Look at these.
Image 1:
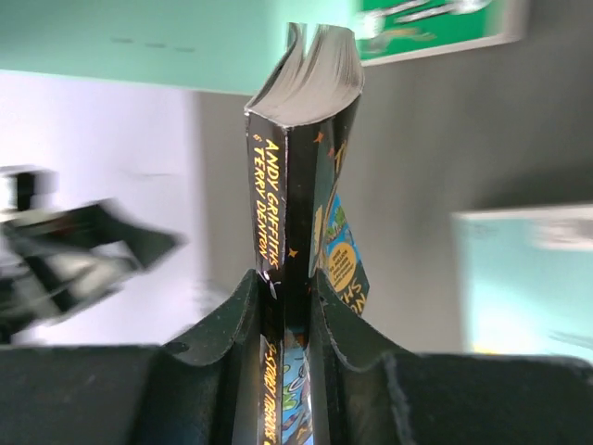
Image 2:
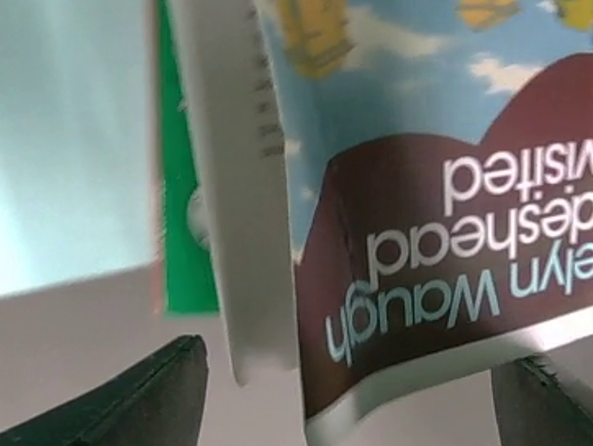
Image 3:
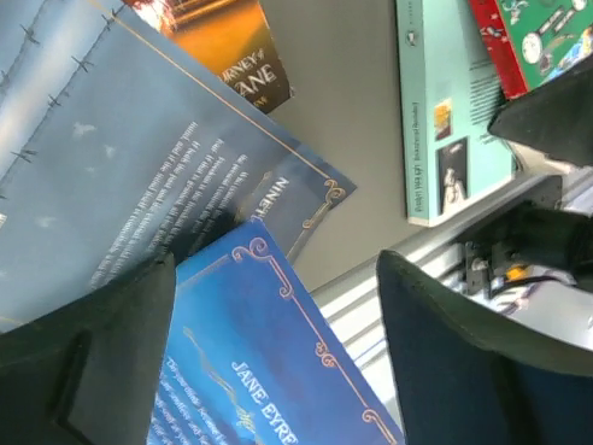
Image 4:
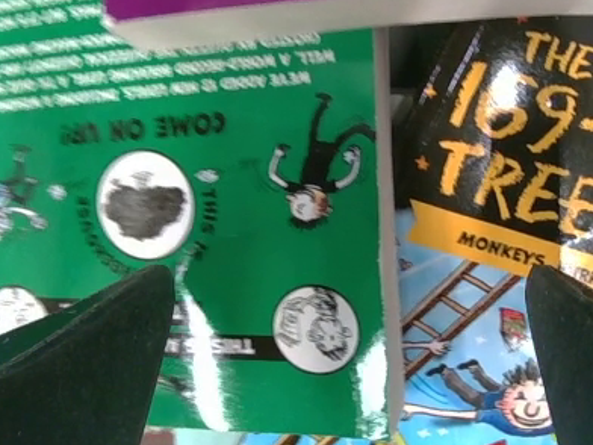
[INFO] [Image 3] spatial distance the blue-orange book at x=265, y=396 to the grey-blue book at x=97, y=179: 0.123 m
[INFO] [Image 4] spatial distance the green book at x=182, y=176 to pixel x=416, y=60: 0.070 m
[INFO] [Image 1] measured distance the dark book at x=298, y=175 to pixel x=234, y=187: 0.589 m
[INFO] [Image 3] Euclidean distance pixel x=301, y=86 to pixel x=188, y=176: 0.111 m
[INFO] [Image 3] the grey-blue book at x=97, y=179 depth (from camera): 0.193 m
